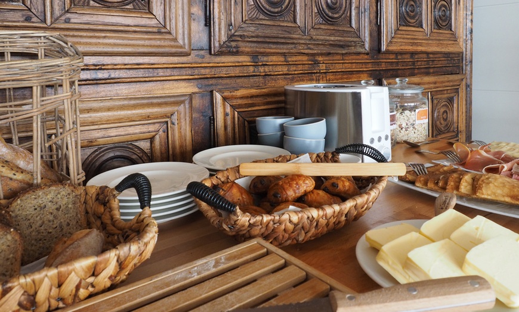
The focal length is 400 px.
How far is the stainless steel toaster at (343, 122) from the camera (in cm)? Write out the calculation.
Opposite edges: (285, 113), (389, 113)
Physical span ≈ 31.5 cm
Span in the image = 389 - 285 = 104 px
Distance from the camera = focal length · physical span / span in the image = 400 · 31.5 / 104 = 121.2 cm
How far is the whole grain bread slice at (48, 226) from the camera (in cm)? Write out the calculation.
Opposite edges: (6, 210), (82, 189)
Physical span ≈ 12.5 cm
Span in the image = √((82 - 6)² + (210 - 189)²) = 79 px
Distance from the camera = focal length · physical span / span in the image = 400 · 12.5 / 79 = 63.3 cm
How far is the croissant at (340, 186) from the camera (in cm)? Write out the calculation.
Opposite edges: (325, 181), (360, 193)
Physical span ≈ 7.4 cm
Span in the image = √((360 - 325)² + (193 - 181)²) = 37 px
Distance from the camera = focal length · physical span / span in the image = 400 · 7.4 / 37 = 80.0 cm
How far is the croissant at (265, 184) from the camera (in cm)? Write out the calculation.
Opposite edges: (251, 179), (282, 178)
Physical span ≈ 6.3 cm
Span in the image = √((282 - 251)² + (179 - 178)²) = 31 px
Distance from the camera = focal length · physical span / span in the image = 400 · 6.3 / 31 = 81.3 cm
